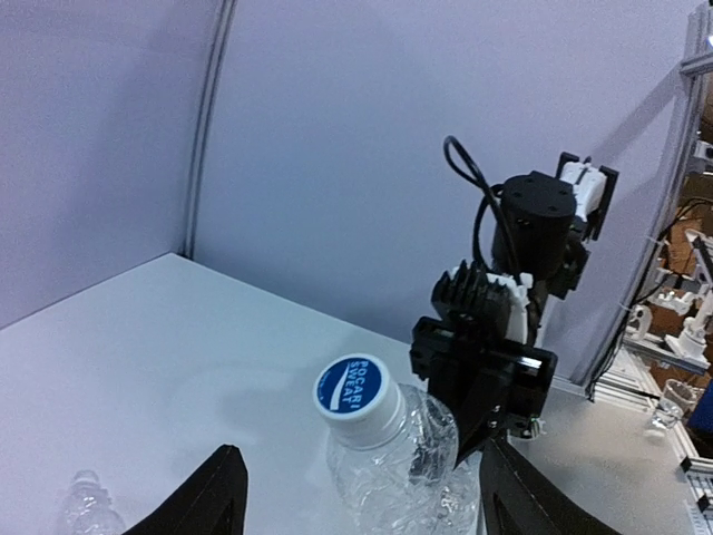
Give me the range from the camera to the white bottle cap @ <349, 387>.
Options: 13 cm | 6 cm | 9 cm
13 cm

In this picture, how far from the camera is the surface at <259, 217>?
Options: 84 cm | 42 cm
84 cm

If I'm looking through this camera, how far away is the surface at <86, 171>?
Options: 108 cm | 57 cm | 31 cm
57 cm

Work out how far the surface at <259, 217> is from the surface at <280, 370>.
Options: 8 cm | 22 cm | 13 cm | 38 cm
38 cm

Which is closer to the camera if you compare the surface at <624, 108> and the surface at <184, 69>?
Options: the surface at <624, 108> | the surface at <184, 69>
the surface at <624, 108>

